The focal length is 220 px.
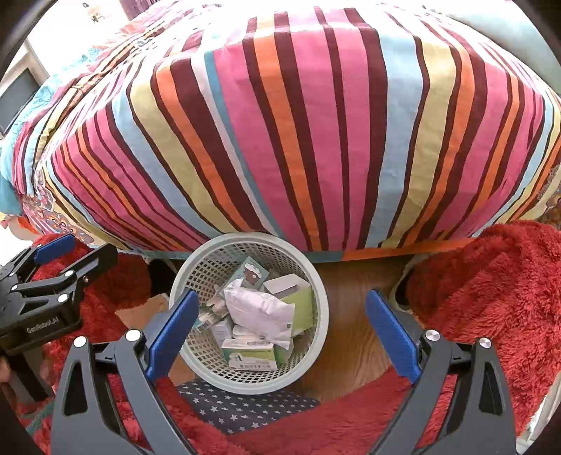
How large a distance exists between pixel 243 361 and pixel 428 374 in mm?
347

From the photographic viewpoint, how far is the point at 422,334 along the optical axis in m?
0.07

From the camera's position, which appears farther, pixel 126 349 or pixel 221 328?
pixel 221 328

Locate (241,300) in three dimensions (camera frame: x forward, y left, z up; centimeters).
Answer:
(30.1, 6.1, -10.0)

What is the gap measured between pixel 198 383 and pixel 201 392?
33 millimetres

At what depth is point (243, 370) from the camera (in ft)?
1.08

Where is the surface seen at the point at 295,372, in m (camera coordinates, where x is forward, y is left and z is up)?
(0.261, -0.018, -0.200)

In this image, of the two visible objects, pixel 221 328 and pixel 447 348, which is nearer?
pixel 447 348

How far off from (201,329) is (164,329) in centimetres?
32.4

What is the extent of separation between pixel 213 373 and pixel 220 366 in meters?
0.04

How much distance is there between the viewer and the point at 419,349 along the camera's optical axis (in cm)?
6.2

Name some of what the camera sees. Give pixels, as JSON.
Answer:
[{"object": "small grey plastic wastebasket", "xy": [317, 336]}, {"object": "wooden floor", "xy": [351, 315]}, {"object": "dark star-printed mat", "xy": [242, 406]}]

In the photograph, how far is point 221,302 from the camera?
350 mm

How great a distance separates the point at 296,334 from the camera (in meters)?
0.33

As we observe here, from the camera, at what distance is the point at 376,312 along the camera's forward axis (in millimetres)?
100

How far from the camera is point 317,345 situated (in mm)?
269

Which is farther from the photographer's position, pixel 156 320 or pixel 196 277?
pixel 196 277

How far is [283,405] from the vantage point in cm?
27.3
